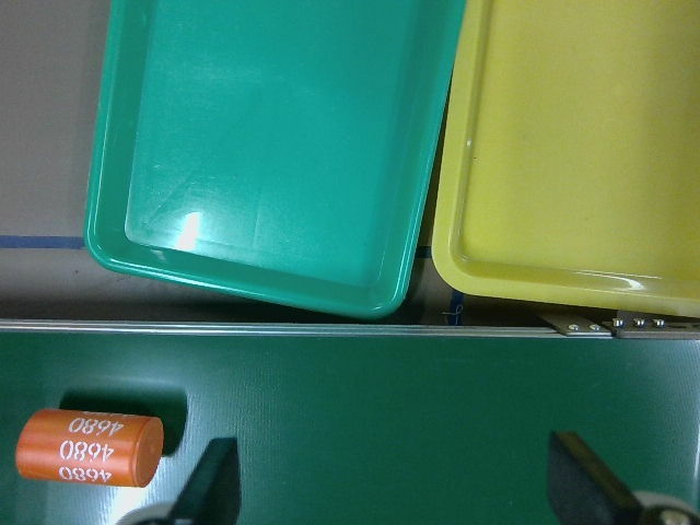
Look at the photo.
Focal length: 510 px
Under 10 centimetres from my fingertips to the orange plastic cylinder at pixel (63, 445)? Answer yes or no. no
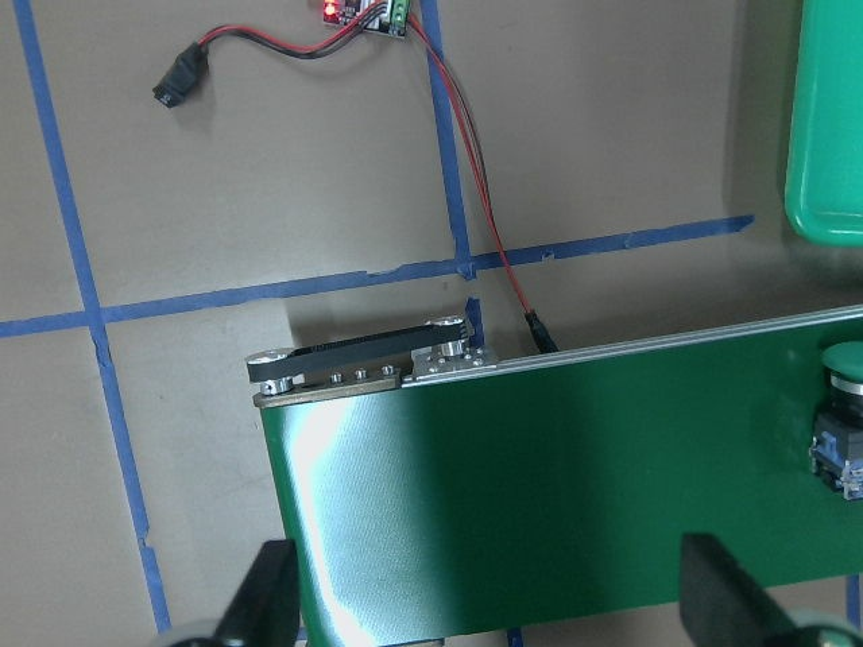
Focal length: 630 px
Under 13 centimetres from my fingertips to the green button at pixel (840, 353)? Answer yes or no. no
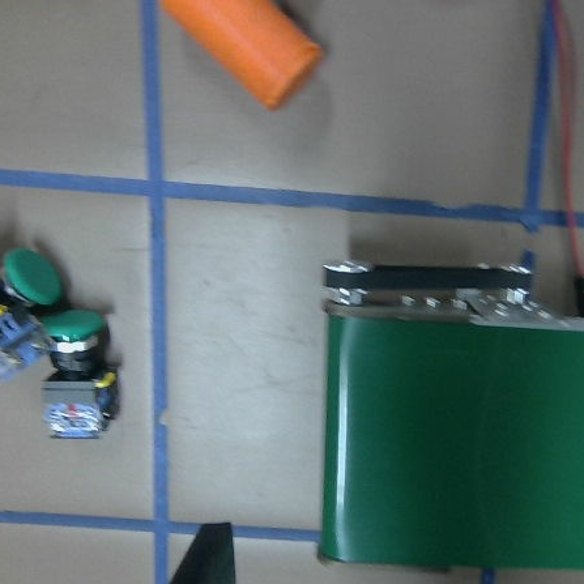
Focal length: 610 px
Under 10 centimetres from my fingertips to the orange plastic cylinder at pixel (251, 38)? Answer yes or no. no
